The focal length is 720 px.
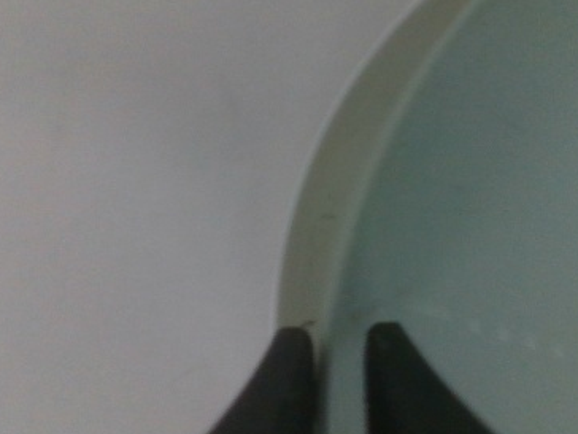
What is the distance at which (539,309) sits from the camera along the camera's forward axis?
0.537ft

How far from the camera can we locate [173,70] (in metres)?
0.157

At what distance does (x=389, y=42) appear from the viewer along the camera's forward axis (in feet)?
0.534

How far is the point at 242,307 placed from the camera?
0.538 ft

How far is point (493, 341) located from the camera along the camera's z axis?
162 millimetres

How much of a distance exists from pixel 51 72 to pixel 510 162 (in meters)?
0.101

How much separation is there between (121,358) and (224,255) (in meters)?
0.032

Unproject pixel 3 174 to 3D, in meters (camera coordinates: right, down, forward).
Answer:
(-0.059, -0.009, 0.154)

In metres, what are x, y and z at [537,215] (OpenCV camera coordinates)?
(0.056, 0.000, 0.160)

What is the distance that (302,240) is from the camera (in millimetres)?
164

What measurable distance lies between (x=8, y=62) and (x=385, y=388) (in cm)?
10.6

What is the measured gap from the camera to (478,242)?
15.9cm

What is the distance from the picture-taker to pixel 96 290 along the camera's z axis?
0.159m

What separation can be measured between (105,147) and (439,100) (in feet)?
0.238

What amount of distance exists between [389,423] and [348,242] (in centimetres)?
6.8

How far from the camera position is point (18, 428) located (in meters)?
0.159

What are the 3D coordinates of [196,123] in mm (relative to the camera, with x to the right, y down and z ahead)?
(-20, -21, 159)

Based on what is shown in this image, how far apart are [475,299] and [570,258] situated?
2.5cm
